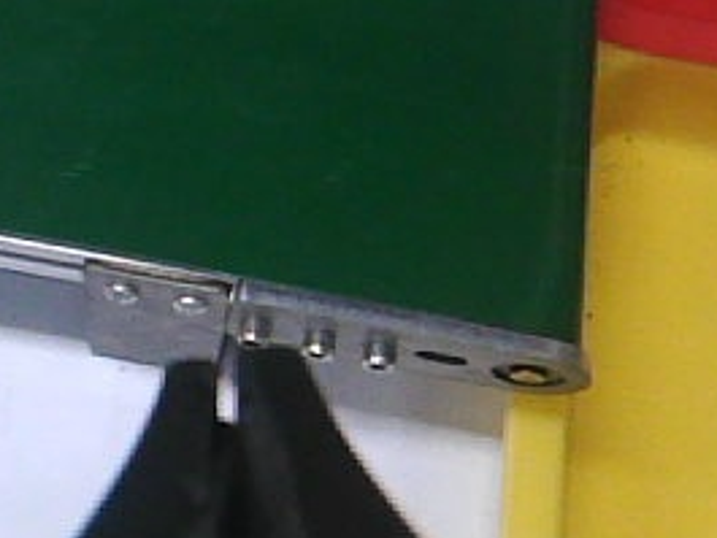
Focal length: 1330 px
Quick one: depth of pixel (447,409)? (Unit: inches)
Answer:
Roughly 14.4 inches.
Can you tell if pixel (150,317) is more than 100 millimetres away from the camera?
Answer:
Yes.
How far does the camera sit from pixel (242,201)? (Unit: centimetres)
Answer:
Roughly 30.0 centimetres.
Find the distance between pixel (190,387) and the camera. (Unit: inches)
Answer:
Roughly 4.2 inches.
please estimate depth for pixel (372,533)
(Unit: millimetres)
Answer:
Roughly 86 millimetres.
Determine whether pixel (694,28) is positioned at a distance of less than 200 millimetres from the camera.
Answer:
No.
